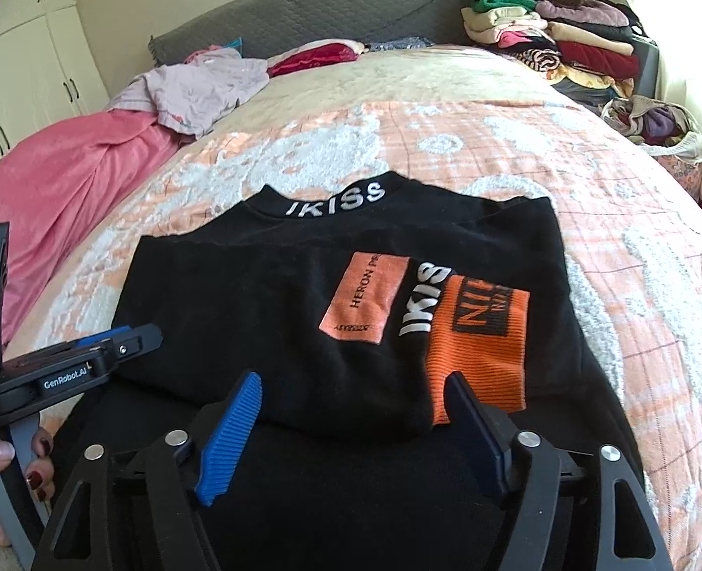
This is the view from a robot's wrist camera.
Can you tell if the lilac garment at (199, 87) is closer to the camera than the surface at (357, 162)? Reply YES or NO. NO
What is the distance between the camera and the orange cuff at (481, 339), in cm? Roughly 15.1 centimeters.
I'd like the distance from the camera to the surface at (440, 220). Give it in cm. It's 23.9 centimeters away.
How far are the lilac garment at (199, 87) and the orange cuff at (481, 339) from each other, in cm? 108.0 centimeters or so.
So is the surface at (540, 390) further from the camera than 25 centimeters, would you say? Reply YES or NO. NO
